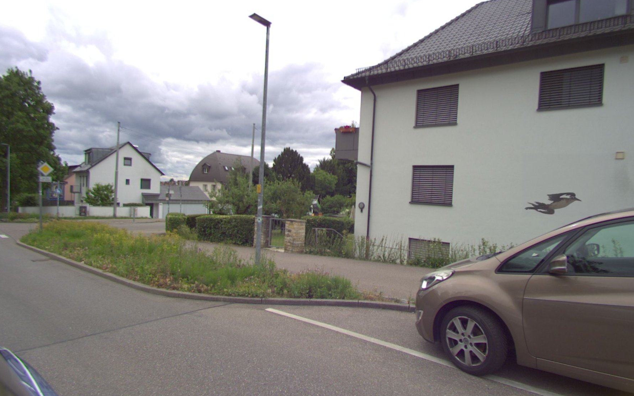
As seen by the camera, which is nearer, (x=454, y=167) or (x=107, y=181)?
(x=454, y=167)

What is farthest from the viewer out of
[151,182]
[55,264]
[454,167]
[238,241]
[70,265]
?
[151,182]

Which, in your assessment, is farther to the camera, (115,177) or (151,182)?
(151,182)

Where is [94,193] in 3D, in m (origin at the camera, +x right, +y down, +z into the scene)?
(-22.90, -0.47, 36.65)

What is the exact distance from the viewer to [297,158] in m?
63.6

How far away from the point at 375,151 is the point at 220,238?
747 centimetres

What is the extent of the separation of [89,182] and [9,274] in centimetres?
3791

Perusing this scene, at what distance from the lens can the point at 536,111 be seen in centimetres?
1103

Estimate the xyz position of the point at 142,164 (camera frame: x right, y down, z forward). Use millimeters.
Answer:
(-21862, -4076, 44690)

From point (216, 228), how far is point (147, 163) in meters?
34.3

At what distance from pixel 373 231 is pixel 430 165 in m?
3.38

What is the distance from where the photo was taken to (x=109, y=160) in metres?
42.3

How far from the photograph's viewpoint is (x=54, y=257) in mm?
10847

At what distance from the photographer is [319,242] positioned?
14.5 m

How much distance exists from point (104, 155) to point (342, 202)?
30.4m

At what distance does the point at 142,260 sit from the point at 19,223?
2580cm

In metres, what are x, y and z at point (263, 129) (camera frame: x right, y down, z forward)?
(-1.35, -1.67, 8.98)

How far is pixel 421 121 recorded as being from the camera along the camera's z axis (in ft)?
43.8

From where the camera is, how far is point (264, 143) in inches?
346

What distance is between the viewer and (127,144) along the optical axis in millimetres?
43342

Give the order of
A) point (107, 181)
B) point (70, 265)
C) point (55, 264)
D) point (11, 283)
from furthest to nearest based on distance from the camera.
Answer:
point (107, 181)
point (55, 264)
point (70, 265)
point (11, 283)

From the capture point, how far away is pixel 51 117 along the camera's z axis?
35052mm

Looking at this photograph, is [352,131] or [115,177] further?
[115,177]
